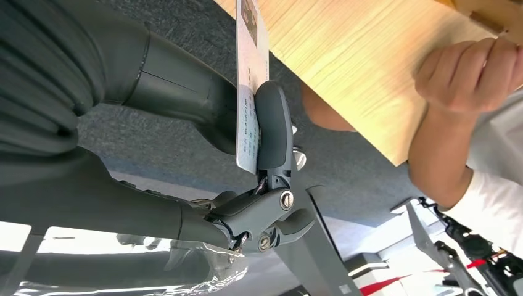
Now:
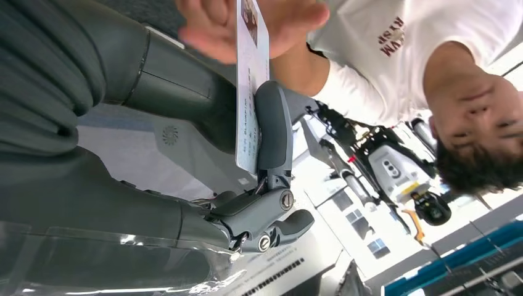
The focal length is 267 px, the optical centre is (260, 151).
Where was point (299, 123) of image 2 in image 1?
[404, 206]
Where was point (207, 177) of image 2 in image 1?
[304, 275]
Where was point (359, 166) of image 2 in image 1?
[497, 289]
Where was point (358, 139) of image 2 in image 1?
[495, 251]
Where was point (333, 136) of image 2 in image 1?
[457, 240]
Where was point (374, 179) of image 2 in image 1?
out of view
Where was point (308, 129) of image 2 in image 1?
[414, 214]
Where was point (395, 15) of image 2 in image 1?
out of view
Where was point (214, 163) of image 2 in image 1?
[314, 261]
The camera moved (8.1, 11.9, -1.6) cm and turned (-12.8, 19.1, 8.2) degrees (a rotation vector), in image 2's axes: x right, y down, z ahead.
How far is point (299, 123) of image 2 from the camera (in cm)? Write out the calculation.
In image 1: (404, 206)
Lens distortion: small
Corrected for the turn = (404, 206) rotated by (12.8, -19.1, -8.2) degrees = (304, 130)
Shift in y = 130 − 123 = 7 px, too small to triangulate
Depth by eye ≈ 377.4 cm
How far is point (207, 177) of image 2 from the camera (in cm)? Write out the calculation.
In image 1: (304, 275)
Lens distortion: small
Corrected for the turn = (304, 275) rotated by (12.8, -19.1, -8.2) degrees = (226, 207)
Shift in y = 207 − 177 = 30 px
Pixels from centre = 207 − 151 = 56 px
Depth = (focal length × move down − pixels from centre × move ahead) ÷ shift = (267 × 11.9 − 56 × (-1.6)) ÷ 30 = (3177.3 − (-89.6)) ÷ 30 = 3266.9 ÷ 30 = 108.9 cm
